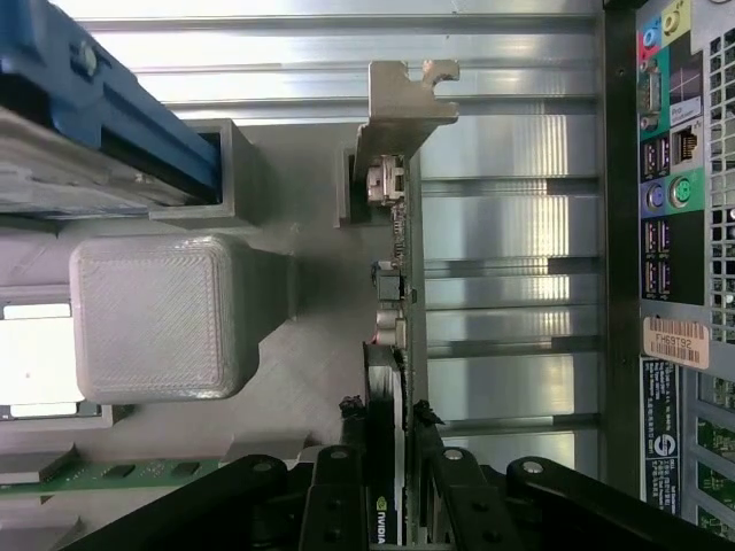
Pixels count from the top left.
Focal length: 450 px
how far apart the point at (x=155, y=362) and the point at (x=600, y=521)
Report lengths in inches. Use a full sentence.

As the crow flies, the point at (x=155, y=362) to the point at (x=600, y=521) is 3.4 inches.

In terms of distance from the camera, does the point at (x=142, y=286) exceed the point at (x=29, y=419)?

no

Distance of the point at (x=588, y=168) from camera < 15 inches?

yes

